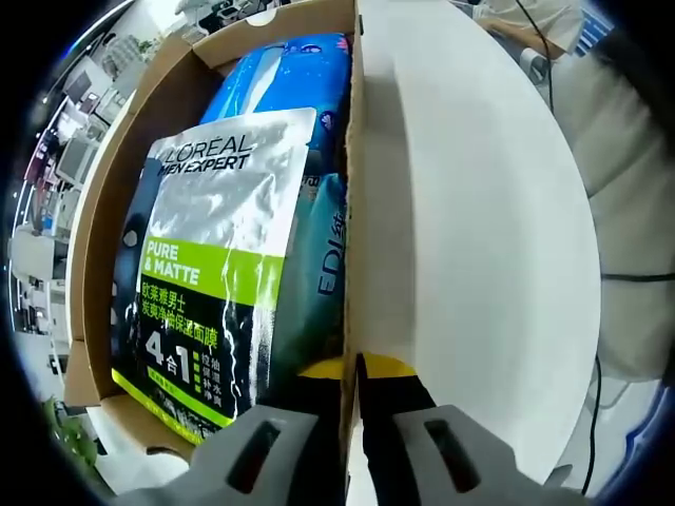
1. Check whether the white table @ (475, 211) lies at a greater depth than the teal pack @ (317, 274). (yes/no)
Yes.
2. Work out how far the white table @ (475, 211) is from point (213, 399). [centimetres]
Estimated: 17.2 centimetres.
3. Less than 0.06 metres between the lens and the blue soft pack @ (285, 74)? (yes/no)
No.
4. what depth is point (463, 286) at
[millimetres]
Approximately 121 millimetres.
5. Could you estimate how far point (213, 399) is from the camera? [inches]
Its depth is about 2.4 inches.
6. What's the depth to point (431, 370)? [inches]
Estimated at 4.5 inches.
